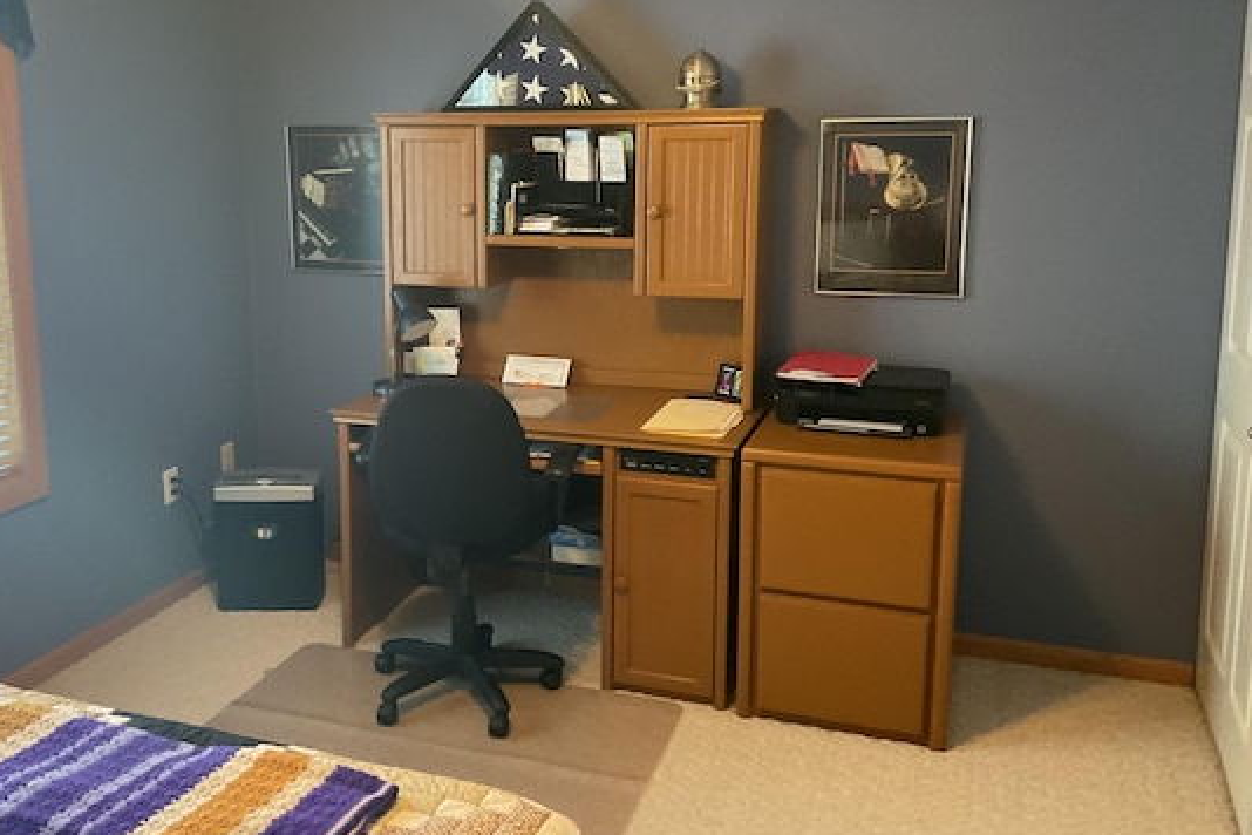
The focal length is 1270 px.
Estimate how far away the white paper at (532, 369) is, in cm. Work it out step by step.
Endpoints: (502, 369), (571, 373)
Real size ≈ 21.9 cm
Apparent size = √((571 - 502)² + (373 - 369)²) = 69 px
Depth = focal length × real size / apparent size = 1270 × 21.9 / 69 = 403.1 cm
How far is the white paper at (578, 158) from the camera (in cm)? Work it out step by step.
Endpoints: (580, 129), (580, 181)
Real size ≈ 15.7 cm
Apparent size = 181 - 129 = 52 px
Depth = focal length × real size / apparent size = 1270 × 15.7 / 52 = 383.4 cm
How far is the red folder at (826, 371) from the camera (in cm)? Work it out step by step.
Endpoints: (780, 365), (875, 370)
Real size ≈ 26.2 cm
Apparent size = √((875 - 780)² + (370 - 365)²) = 95 px
Depth = focal length × real size / apparent size = 1270 × 26.2 / 95 = 350.3 cm
